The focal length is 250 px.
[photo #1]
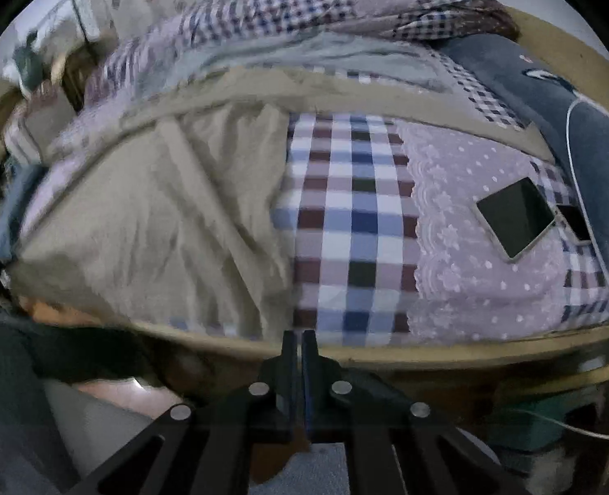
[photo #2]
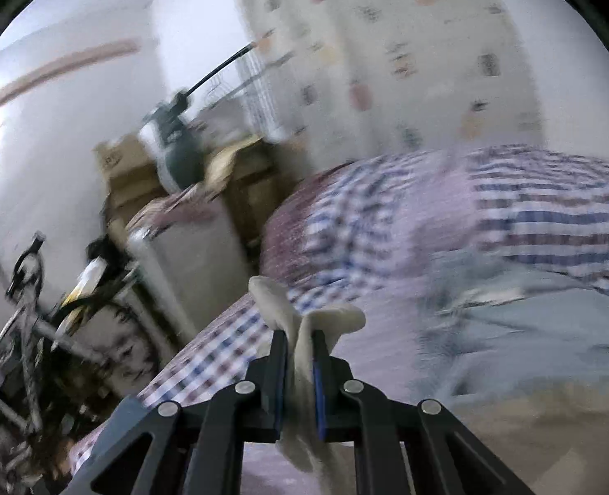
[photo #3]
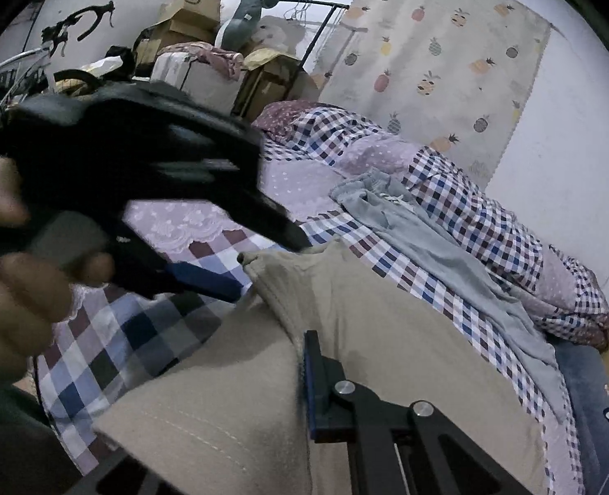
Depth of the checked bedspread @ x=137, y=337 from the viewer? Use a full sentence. In camera coordinates, the checked bedspread @ x=137, y=337 has a depth of 0.148 m.
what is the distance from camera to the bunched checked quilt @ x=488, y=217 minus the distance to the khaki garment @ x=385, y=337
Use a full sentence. Along the depth axis, the bunched checked quilt @ x=488, y=217 lies beyond the khaki garment @ x=385, y=337 by 0.475 m.
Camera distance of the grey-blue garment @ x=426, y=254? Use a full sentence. Looking through the camera, the grey-blue garment @ x=426, y=254 is about 0.512 m away.
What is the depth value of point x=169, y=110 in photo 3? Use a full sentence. Point x=169, y=110 in photo 3 appears at a camera distance of 0.075 m.
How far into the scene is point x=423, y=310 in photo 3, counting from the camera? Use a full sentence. Looking through the camera, point x=423, y=310 in photo 3 is about 0.296 m away.
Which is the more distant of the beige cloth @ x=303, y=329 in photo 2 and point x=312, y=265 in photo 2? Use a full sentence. Of the beige cloth @ x=303, y=329 in photo 2 and point x=312, y=265 in photo 2, the more remote from the camera is point x=312, y=265 in photo 2.
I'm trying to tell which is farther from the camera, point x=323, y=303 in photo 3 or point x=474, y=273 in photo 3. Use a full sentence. Of the pair point x=323, y=303 in photo 3 and point x=474, y=273 in photo 3, the one farther out is point x=474, y=273 in photo 3.
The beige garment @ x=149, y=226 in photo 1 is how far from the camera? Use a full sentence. The beige garment @ x=149, y=226 in photo 1 has a depth from the camera of 0.262 m.
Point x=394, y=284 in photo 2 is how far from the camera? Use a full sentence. The photo places point x=394, y=284 in photo 2 at a depth of 0.560 m.
